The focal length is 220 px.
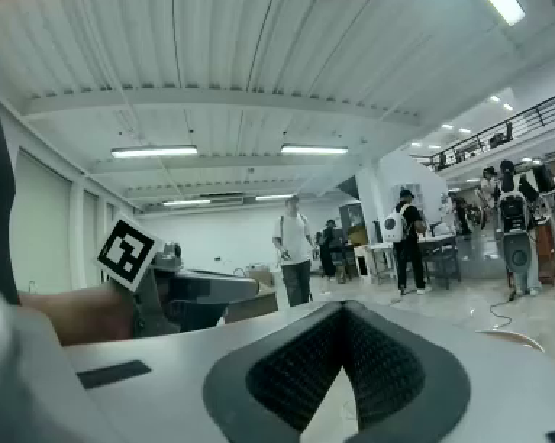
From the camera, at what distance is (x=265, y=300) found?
1.939m

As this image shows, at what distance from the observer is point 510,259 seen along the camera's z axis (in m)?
1.460

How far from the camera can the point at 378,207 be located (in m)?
4.293

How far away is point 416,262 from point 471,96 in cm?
262.7

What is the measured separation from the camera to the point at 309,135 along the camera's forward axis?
3552mm

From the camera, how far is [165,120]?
2776mm

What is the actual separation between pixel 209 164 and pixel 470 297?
15.230ft

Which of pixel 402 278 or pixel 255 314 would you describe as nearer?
pixel 255 314

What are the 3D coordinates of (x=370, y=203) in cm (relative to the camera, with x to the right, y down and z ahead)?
(219.9, -41.4, 490.2)

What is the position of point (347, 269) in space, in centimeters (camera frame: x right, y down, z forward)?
(171.2, 127.0, 535.2)

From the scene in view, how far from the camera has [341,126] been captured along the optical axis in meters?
3.258

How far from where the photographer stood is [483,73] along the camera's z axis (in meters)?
1.632

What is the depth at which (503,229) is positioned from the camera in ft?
4.972

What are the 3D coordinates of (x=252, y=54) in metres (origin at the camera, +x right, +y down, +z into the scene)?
(-0.324, -1.552, 1.787)

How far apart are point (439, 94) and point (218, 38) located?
9.973 ft

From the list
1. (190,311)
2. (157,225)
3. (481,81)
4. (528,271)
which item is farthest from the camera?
(157,225)

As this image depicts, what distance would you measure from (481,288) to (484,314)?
32.20 inches

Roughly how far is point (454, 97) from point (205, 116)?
3.590m

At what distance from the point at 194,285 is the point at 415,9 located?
2358 millimetres

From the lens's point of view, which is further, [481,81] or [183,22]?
[481,81]

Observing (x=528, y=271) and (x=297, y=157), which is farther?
(x=297, y=157)

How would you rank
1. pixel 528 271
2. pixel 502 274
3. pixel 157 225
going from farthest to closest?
pixel 157 225, pixel 502 274, pixel 528 271

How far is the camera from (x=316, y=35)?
1.541 meters
